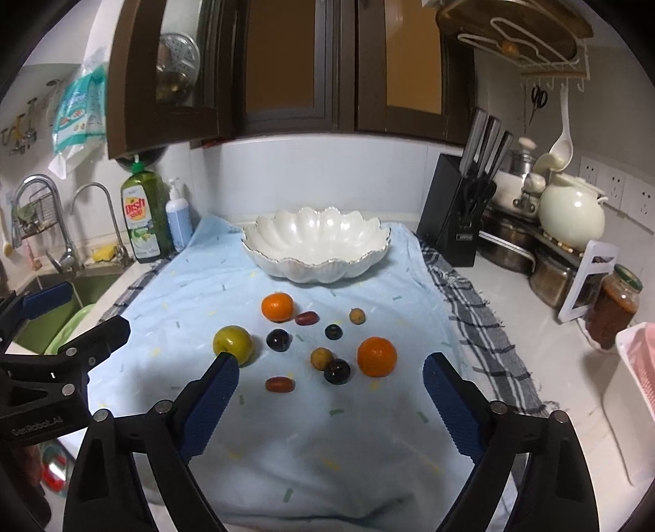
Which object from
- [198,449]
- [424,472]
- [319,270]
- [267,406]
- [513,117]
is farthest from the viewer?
[513,117]

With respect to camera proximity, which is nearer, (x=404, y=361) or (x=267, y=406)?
(x=267, y=406)

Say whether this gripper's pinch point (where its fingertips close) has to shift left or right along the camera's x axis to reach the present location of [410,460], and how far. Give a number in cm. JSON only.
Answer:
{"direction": "right", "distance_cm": 6.9}

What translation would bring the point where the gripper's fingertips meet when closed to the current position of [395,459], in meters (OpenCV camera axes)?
(0.056, 0.120, 0.048)

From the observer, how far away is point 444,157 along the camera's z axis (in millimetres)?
434

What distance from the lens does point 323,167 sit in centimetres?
55.3

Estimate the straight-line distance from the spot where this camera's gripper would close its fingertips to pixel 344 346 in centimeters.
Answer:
18.5

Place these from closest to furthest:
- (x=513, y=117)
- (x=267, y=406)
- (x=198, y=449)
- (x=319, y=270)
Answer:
1. (x=198, y=449)
2. (x=267, y=406)
3. (x=319, y=270)
4. (x=513, y=117)

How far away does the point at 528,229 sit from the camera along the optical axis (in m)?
0.40

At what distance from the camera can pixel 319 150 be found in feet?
1.74

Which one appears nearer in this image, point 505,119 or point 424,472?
point 424,472

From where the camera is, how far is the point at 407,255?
51.5 cm

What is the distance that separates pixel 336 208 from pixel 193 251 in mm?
368

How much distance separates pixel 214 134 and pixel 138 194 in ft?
0.72

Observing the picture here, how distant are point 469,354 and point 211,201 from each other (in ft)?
2.08

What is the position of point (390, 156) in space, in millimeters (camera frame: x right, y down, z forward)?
(143, -302, 545)

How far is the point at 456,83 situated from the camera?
0.48 m

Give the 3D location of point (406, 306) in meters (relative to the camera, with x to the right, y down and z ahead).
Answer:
(0.112, 0.038, 0.366)

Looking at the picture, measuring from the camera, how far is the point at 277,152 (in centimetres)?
52.3

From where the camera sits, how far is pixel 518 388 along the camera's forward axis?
0.23 meters

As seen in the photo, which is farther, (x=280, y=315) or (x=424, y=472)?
(x=280, y=315)

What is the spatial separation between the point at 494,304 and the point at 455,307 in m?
0.09

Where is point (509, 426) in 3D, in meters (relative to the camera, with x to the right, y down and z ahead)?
(0.055, 0.045, 0.054)

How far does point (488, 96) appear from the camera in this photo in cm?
44.6

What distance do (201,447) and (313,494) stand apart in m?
0.15

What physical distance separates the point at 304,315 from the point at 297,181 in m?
0.36

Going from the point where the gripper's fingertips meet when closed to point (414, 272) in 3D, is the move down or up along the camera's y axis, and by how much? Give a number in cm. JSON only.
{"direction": "up", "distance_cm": 5.4}
